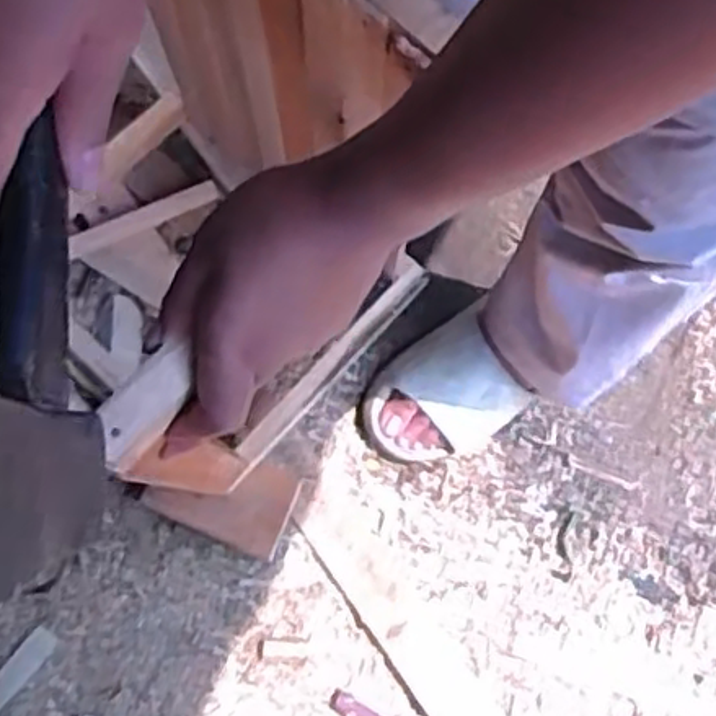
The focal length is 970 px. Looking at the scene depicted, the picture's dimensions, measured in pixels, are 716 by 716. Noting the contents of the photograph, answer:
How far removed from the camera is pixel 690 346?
115.0 centimetres

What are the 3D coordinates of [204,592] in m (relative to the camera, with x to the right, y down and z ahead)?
(-0.152, 0.231, 0.983)

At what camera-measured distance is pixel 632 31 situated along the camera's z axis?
1.058 ft

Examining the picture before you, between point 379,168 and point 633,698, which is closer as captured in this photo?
point 379,168

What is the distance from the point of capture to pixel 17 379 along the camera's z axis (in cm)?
34.5

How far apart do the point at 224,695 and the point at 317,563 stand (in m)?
0.15

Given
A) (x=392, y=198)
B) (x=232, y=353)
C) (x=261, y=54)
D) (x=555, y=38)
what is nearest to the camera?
(x=555, y=38)

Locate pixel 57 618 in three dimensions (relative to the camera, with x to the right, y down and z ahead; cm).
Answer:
(-29.2, 25.2, 96.8)

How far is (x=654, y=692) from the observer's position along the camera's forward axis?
108.7 centimetres

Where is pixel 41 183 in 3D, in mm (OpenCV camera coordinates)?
(-115, -64, 349)

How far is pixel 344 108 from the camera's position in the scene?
65.6 cm

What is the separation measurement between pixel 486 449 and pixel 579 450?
4.46 inches

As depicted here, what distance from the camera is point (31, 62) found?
0.31 m

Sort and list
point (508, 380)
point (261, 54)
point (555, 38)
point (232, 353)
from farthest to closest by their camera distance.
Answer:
point (508, 380) → point (261, 54) → point (232, 353) → point (555, 38)

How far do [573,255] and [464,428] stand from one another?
34.3 cm

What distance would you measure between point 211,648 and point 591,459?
47.0 centimetres

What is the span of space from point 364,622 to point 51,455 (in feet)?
2.29

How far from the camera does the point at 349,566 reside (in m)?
1.00

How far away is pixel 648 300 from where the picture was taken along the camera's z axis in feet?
2.58

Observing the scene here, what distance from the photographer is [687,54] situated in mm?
308

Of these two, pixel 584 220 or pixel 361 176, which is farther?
pixel 584 220

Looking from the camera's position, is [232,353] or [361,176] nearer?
[361,176]

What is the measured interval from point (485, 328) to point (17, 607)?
54.2cm
